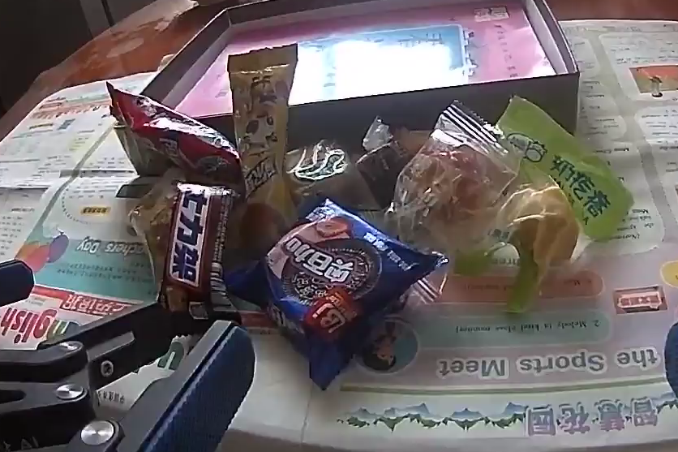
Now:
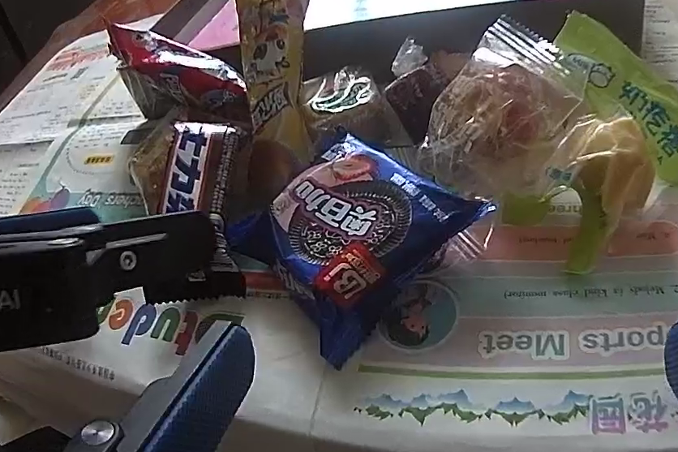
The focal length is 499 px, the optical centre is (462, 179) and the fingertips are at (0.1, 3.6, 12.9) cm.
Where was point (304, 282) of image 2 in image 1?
[295, 319]
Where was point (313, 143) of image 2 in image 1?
[296, 206]
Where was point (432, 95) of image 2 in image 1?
[397, 168]
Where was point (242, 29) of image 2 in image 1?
[234, 104]
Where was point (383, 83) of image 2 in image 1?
[355, 156]
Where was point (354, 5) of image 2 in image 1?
[325, 79]
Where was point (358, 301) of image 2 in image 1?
[339, 335]
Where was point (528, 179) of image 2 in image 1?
[474, 238]
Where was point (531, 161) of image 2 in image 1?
[477, 223]
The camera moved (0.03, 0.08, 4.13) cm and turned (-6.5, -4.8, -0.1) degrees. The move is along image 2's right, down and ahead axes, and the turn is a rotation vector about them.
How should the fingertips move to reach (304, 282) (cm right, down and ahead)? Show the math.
Match in image 1: (295, 319)
Lens distortion: too large to triangulate
Depth ≈ 14.6 cm
Right of the camera ≈ -4.9 cm
Down from the camera ≈ 3.2 cm
From the fingertips = (right, down, depth) - fingertips = (-4.9, 3.2, 14.6) - (0.1, 3.6, 12.9) = (-5.0, -0.4, 1.7) cm
Is that point where the fingertips would close? no
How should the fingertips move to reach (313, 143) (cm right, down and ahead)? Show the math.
Match in image 1: (296, 206)
Lens distortion: too large to triangulate
Depth ≈ 19.9 cm
Right of the camera ≈ -6.2 cm
Down from the camera ≈ -1.5 cm
From the fingertips = (right, down, depth) - fingertips = (-6.2, -1.5, 19.9) - (0.1, 3.6, 12.9) = (-6.3, -5.1, 7.0) cm
Is that point where the fingertips would close? no
